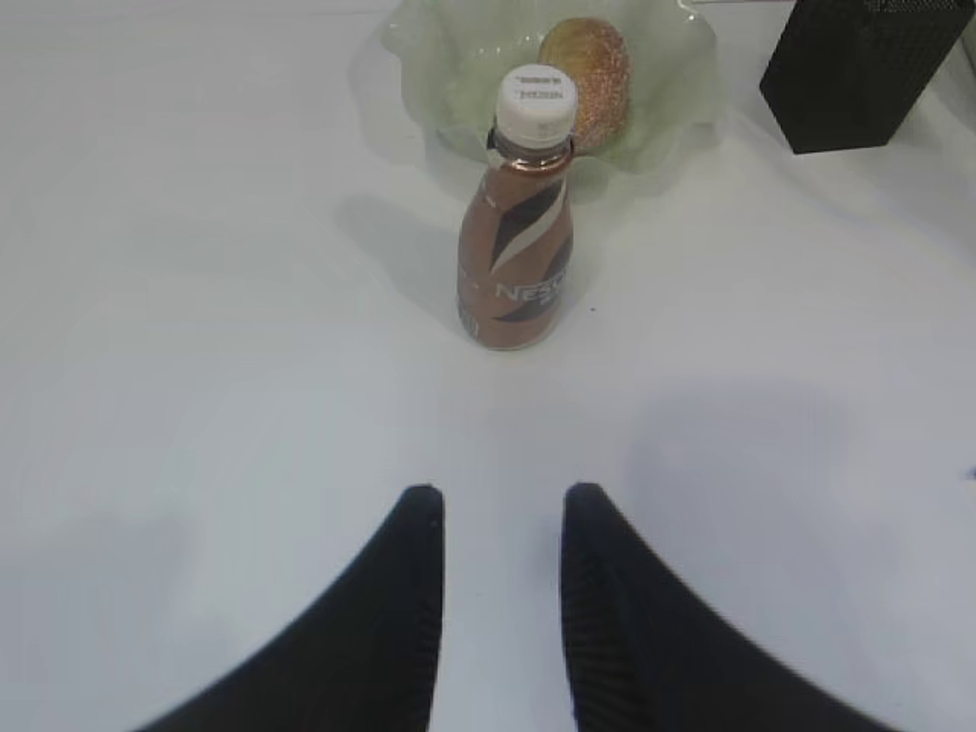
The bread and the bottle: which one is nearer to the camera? the bottle
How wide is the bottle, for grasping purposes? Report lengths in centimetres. 4.7 cm
